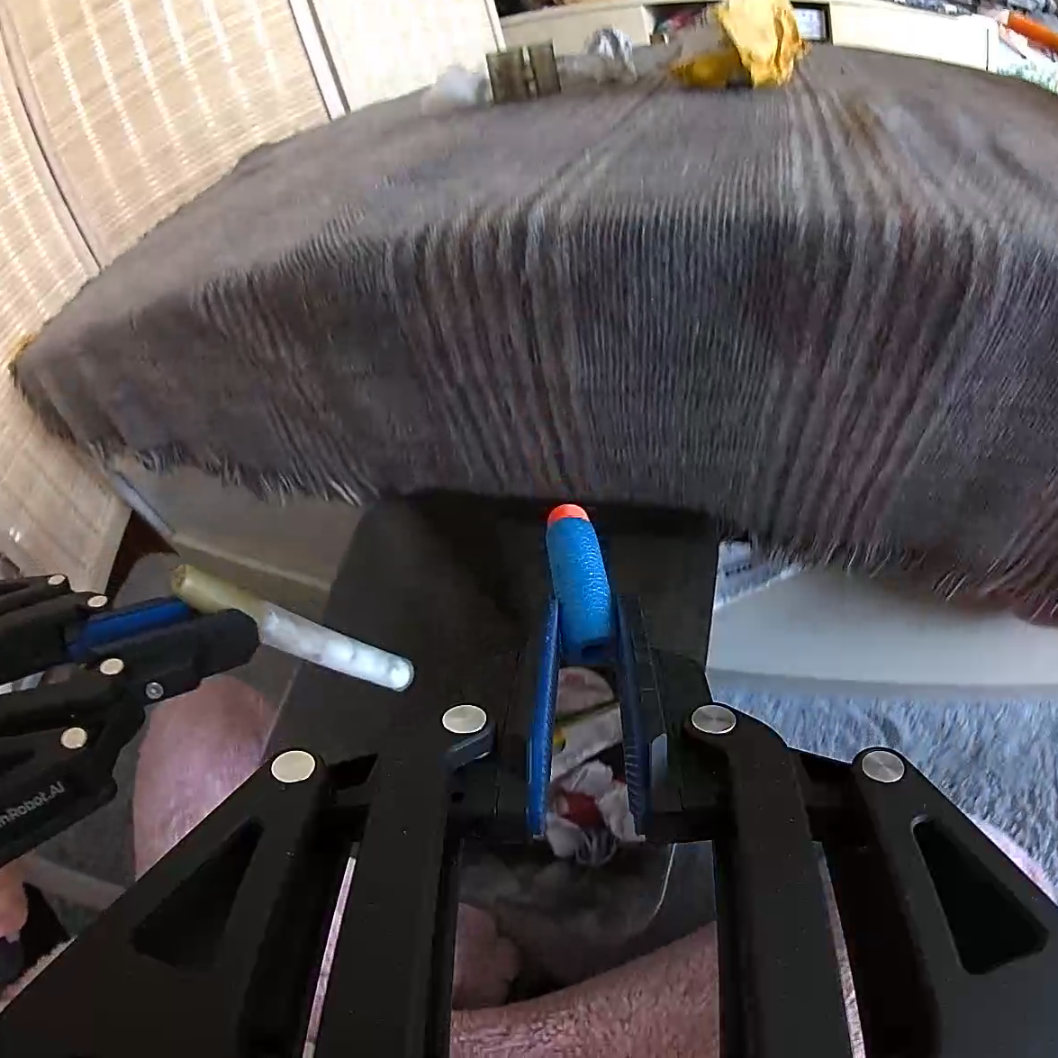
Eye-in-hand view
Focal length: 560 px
Would it be accurate to say the yellow wrapper is farther from the camera than the blue foam dart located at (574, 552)? Return JSON.
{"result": "yes"}

If every pixel's y is replaced by the image height minus y, which side of the yellow wrapper does the blue foam dart land on, right or left? Return JSON.
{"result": "left"}

In standard pixel coordinates, does the blue foam dart have a smaller x-coordinate than the yellow wrapper? Return JSON.
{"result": "yes"}

Rotating the picture 90 degrees counterclockwise, which would sit farther right, the blue foam dart or the yellow wrapper? Return JSON.
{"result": "the blue foam dart"}

Trimming the picture strip by strip from its top, does the blue foam dart survive longer than the yellow wrapper? Return JSON.
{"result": "yes"}

